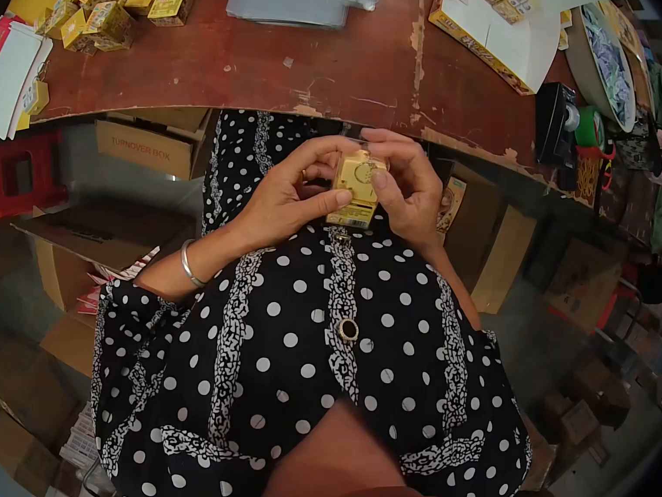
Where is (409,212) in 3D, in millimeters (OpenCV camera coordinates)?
(79, -36, 261)

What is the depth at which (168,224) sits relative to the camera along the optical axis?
0.970m

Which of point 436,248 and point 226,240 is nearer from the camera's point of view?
point 226,240

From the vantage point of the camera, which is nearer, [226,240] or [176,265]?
[226,240]

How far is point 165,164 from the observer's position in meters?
0.664

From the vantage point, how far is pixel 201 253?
27.3 cm

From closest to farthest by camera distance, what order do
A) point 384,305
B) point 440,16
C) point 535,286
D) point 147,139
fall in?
point 384,305 < point 440,16 < point 147,139 < point 535,286

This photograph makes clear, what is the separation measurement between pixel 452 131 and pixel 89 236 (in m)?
0.829

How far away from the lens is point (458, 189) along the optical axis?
827 mm

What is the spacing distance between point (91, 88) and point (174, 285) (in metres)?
0.326

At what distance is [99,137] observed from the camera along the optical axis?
1.858 ft

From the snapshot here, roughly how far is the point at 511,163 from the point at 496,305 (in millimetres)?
758

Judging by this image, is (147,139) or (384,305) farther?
(147,139)

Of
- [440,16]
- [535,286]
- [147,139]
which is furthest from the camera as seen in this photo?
[535,286]

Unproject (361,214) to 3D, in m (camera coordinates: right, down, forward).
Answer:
(0.033, -0.036, 0.286)

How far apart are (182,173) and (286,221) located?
0.618 metres

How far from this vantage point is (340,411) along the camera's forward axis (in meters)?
0.160

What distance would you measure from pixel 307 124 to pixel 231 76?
0.634ft

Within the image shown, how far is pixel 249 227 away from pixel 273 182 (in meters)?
0.052

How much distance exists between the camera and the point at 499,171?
1.059 metres

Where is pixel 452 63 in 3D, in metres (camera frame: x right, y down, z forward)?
(0.182, -0.260, 0.291)

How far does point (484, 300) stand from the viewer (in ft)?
2.924

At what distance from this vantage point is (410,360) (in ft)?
0.615
